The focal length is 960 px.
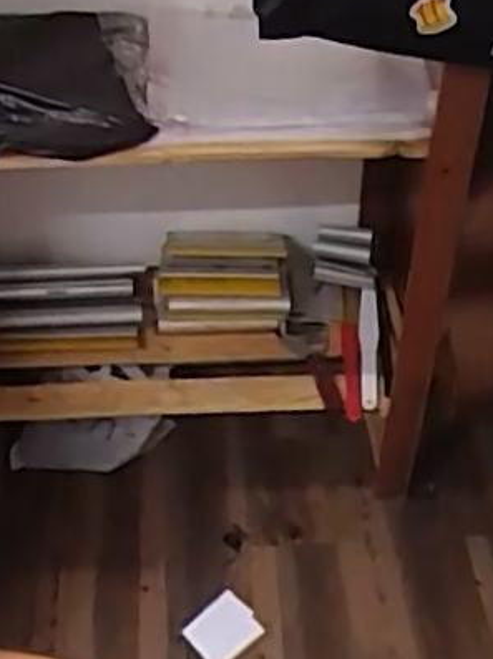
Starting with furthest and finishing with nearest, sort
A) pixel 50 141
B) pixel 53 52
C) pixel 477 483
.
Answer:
pixel 477 483 > pixel 53 52 > pixel 50 141

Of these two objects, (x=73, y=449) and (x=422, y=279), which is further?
(x=73, y=449)

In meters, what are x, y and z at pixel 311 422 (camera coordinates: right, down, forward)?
(0.123, 0.176, 1.871)

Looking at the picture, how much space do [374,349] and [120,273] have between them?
46.9 centimetres

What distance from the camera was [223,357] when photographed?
172.8cm

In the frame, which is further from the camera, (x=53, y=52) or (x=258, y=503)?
(x=258, y=503)

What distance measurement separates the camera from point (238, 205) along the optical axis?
1.731 meters

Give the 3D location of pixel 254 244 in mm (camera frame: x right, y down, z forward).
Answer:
(14, -151, 1690)

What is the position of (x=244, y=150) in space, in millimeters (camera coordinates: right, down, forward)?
(-2, -233, 1233)

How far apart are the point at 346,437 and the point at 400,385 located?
195 mm

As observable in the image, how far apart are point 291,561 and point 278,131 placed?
81.8cm

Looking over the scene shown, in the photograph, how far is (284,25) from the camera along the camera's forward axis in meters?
1.019

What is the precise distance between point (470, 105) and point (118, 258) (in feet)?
2.706

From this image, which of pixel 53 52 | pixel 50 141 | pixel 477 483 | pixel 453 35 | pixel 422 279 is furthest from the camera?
pixel 477 483

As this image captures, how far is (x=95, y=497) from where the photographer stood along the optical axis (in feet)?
6.034

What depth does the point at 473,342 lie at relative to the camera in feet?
5.282

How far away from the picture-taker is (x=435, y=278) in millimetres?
1592

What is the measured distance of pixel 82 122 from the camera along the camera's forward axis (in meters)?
1.173

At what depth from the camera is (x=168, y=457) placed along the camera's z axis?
187.0 cm

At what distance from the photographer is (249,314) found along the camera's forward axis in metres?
1.697

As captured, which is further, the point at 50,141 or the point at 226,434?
the point at 226,434

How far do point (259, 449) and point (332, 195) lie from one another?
0.508m

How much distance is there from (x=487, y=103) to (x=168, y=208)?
718mm
